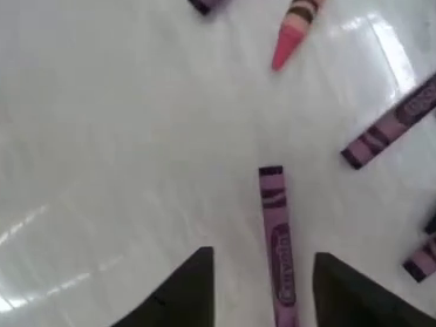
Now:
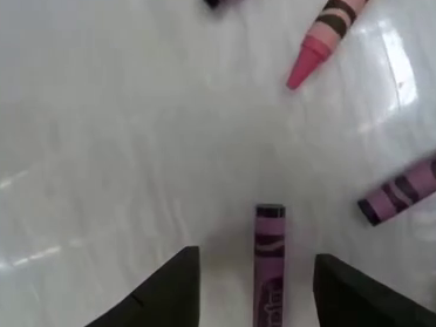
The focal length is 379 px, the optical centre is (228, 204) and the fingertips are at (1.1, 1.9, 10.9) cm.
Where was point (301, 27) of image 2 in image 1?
[277, 19]
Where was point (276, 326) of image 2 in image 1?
[287, 264]
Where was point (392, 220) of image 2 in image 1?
[371, 163]
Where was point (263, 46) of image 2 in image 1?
[248, 40]
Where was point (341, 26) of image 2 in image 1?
[308, 14]
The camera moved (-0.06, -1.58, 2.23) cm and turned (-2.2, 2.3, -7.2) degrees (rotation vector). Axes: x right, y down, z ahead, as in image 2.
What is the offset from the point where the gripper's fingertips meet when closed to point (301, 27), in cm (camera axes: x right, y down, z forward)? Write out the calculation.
In image 1: (277, 19)
Lens distortion: small
Corrected for the turn = (277, 19) rotated by (2.2, -2.3, 7.2) degrees = (286, 9)
Shift in y = 9 - 27 = -18 px
Pixels from centre = 9 - 204 = -195 px
Depth = (focal length × move down - pixels from centre × move ahead) / shift = (379 × (-1.58) - (-195) × 2.23) / (-18) = (-598.82 - (-434.85)) / (-18) = -163.97 / (-18) = 9.1 cm
Right of the camera = (x - centre x) × depth / focal length = (301 - 228) × 9.1 / 379 = 1.8 cm
Down from the camera = (y - centre y) × depth / focal length = (27 - 204) × 9.1 / 379 = -4.2 cm
From the fingertips = (right, down, depth) - fingertips = (1.8, -4.2, 9.1) - (1.1, 1.9, 10.9) = (0.7, -6.1, -1.8) cm
Would the fingertips close on that exact spot? no
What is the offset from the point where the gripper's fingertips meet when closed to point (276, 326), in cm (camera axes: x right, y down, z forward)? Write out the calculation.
In image 1: (287, 264)
Lens distortion: small
Corrected for the turn = (287, 264) rotated by (2.2, -2.3, 7.2) degrees = (264, 255)
Shift in y = 255 - 326 = -71 px
Pixels from centre = 255 - 204 = 51 px
Depth = (focal length × move down - pixels from centre × move ahead) / shift = (379 × (-1.58) - 51 × 2.23) / (-71) = (-598.82 - 113.73) / (-71) = -712.55 / (-71) = 10.0 cm
Right of the camera = (x - centre x) × depth / focal length = (276 - 228) × 10.0 / 379 = 1.3 cm
Down from the camera = (y - centre y) × depth / focal length = (326 - 204) × 10.0 / 379 = 3.2 cm
From the fingertips = (right, down, depth) - fingertips = (1.3, 3.2, 10.0) - (1.1, 1.9, 10.9) = (0.2, 1.3, -0.9) cm
Would the fingertips close on that exact spot? yes
